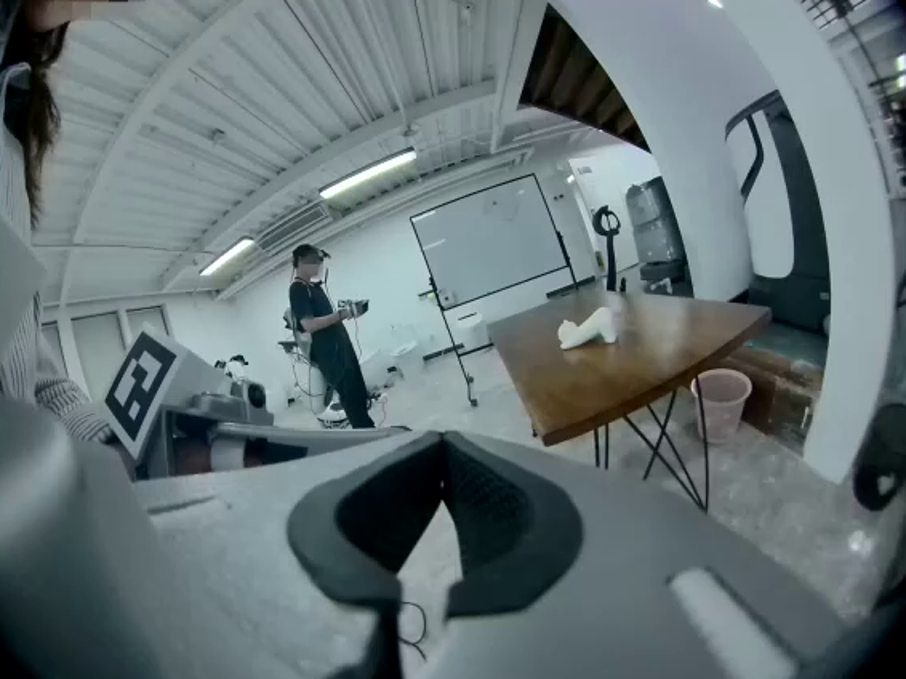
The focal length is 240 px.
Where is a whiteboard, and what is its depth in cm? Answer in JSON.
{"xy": [485, 241], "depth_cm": 201.4}
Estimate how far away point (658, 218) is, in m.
1.808
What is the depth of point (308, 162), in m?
2.122
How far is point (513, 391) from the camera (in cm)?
198.3
